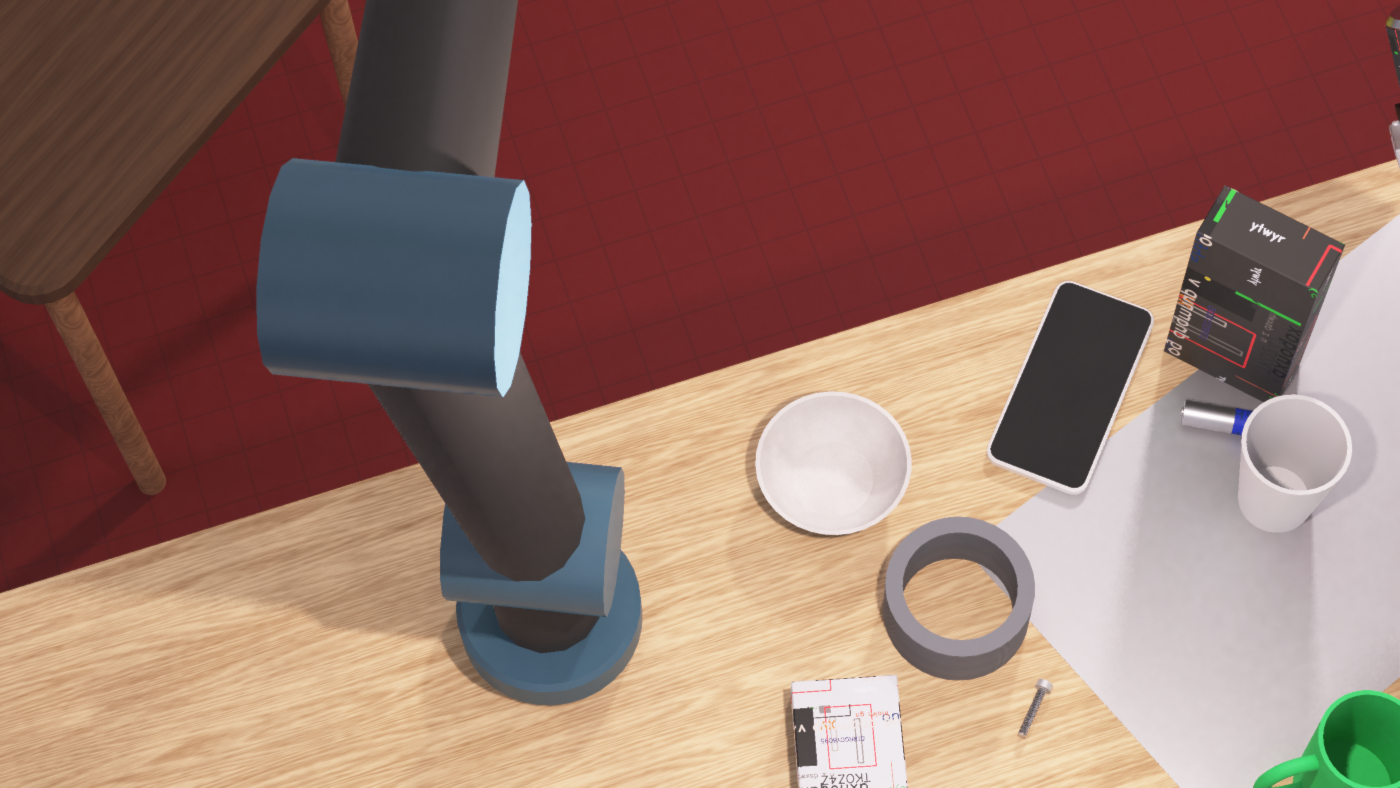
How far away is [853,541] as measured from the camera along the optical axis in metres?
1.98

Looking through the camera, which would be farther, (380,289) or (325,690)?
(325,690)

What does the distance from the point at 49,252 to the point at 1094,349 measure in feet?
3.14

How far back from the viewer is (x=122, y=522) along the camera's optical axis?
9.431 feet

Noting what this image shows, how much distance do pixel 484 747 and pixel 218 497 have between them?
3.365ft

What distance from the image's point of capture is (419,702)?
6.358ft

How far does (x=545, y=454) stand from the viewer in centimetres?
155.4

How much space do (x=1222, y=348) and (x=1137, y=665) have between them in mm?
227

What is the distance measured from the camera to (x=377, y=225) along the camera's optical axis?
1.22 meters

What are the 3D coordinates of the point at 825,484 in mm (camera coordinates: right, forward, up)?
(86, 1992, -62)

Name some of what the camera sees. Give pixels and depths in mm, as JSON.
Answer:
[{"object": "cup", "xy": [1290, 460], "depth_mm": 1978}, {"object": "phone", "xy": [1070, 387], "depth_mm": 2014}]

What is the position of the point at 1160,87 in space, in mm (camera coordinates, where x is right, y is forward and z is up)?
(486, 3053, 324)

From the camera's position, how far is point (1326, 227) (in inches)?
81.52

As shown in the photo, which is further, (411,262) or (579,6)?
(579,6)

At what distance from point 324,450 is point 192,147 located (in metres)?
0.46

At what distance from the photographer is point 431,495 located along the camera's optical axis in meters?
2.00

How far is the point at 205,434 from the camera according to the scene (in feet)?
9.56

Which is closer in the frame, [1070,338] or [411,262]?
[411,262]
